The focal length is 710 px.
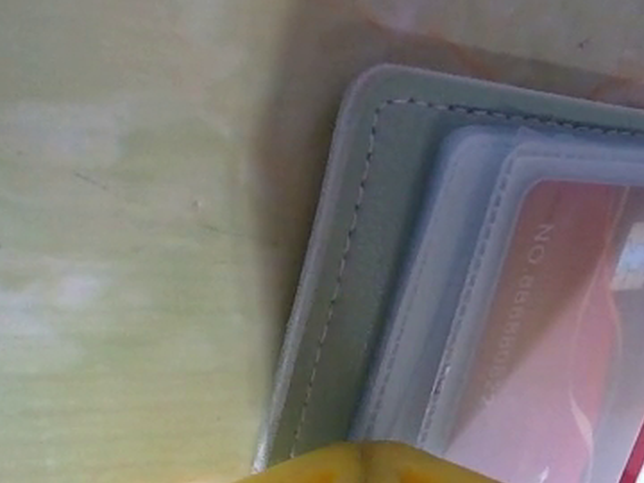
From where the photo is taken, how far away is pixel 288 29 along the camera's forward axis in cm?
7.1

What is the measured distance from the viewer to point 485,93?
0.086m

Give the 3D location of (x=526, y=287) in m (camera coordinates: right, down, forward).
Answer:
(0.028, 0.006, 0.095)

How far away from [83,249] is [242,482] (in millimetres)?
31

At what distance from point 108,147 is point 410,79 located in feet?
0.112

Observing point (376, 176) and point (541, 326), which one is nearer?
point (376, 176)

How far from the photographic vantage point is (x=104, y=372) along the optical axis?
78 millimetres

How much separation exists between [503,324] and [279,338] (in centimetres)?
3.1

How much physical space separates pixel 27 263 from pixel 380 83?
0.041m

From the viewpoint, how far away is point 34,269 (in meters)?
0.069

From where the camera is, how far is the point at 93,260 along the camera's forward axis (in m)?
0.072

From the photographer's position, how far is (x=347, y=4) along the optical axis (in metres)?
0.073

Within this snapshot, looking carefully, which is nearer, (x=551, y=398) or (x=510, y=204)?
(x=510, y=204)

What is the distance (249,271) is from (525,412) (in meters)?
0.052

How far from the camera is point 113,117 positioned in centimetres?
6.7

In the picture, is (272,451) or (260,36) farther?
(272,451)

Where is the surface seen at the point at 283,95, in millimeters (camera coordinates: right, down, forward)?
(-4, -15, 74)

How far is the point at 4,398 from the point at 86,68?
0.035m

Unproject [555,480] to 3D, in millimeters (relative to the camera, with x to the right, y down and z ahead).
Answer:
(40, 41, 120)

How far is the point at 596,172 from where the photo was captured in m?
0.094

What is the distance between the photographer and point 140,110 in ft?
0.223
